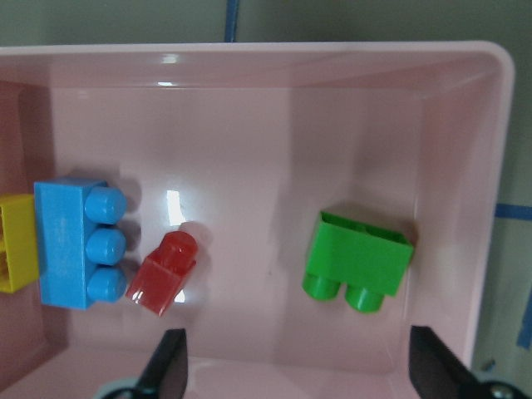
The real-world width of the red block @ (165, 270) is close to 0.033 metres.
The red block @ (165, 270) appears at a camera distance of 0.278 metres.
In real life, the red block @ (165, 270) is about 0.061 metres long.
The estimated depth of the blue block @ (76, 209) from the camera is 0.271 metres.
